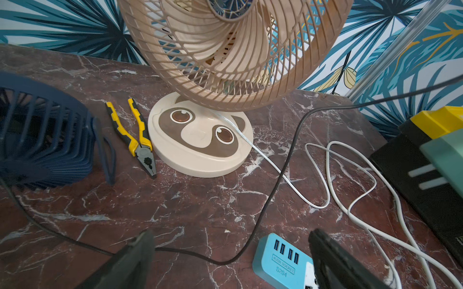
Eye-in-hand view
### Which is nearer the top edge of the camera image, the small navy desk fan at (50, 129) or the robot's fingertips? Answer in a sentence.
The small navy desk fan at (50, 129) is closer to the top edge than the robot's fingertips.

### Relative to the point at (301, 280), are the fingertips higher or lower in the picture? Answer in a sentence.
In the picture, the fingertips appear higher than the point at (301, 280).

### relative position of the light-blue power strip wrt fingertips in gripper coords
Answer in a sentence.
Reaching the light-blue power strip means the fingers travel 68 millimetres to the right, 146 millimetres down and 62 millimetres forward.

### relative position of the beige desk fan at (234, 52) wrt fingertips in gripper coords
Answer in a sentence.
Reaching the beige desk fan at (234, 52) means the fingers travel 3 millimetres to the right, 92 millimetres up and 150 millimetres forward.

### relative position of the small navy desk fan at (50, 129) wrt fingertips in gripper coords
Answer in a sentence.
Reaching the small navy desk fan at (50, 129) means the fingers travel 180 millimetres to the left, 27 millimetres up and 88 millimetres forward.

